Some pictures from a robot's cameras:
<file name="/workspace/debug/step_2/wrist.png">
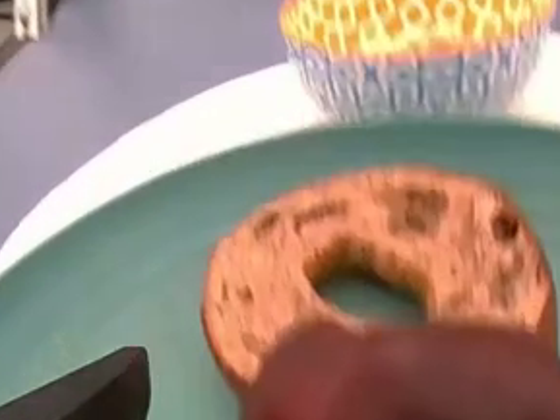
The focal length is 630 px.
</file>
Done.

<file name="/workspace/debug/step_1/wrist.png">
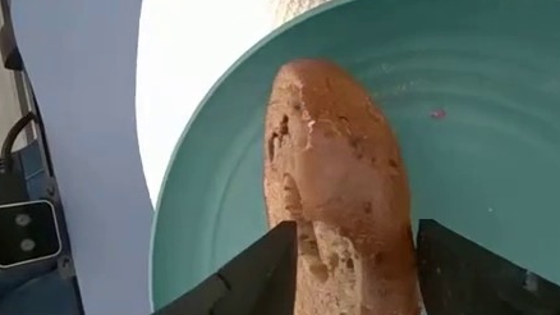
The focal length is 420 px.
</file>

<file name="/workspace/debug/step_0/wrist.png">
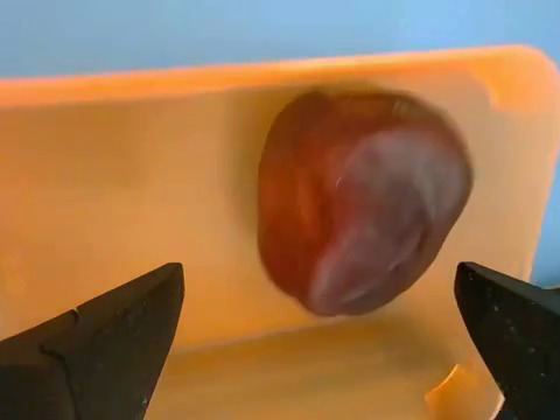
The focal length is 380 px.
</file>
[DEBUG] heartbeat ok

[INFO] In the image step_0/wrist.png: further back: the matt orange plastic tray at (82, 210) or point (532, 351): The matt orange plastic tray at (82, 210)
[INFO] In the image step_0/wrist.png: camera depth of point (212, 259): 158 mm
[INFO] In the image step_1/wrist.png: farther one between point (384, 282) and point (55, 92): Point (55, 92)
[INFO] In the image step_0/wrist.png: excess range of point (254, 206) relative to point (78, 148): 21 mm
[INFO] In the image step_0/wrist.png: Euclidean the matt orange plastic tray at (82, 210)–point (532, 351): 143 mm
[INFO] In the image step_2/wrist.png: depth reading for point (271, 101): 333 mm
